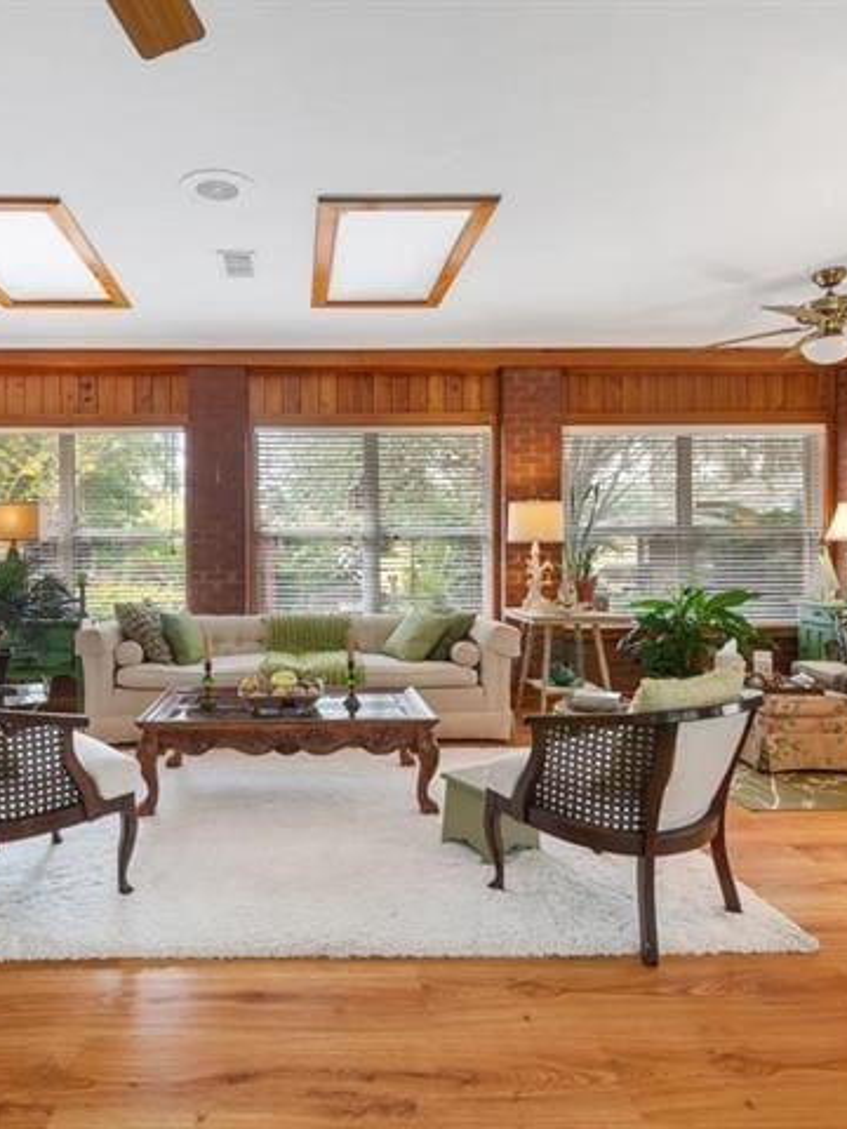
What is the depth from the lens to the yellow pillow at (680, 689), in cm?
250.2
